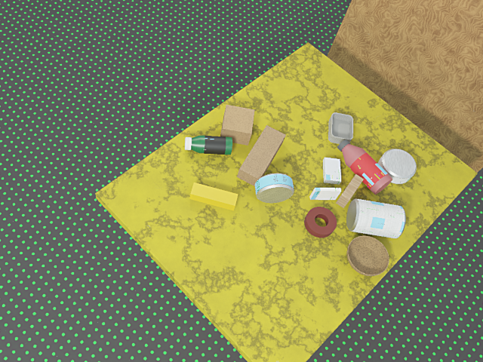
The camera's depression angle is 58°.
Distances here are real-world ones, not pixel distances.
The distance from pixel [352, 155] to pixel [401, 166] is 125 mm.
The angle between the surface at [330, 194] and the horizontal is 89°.
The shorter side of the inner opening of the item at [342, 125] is 52 mm.
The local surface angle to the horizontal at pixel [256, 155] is 0°.
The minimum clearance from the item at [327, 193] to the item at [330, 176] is 36 mm.
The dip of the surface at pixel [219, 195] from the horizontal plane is 0°.
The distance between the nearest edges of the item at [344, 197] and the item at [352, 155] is 10 mm.
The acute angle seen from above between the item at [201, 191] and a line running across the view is 12°.
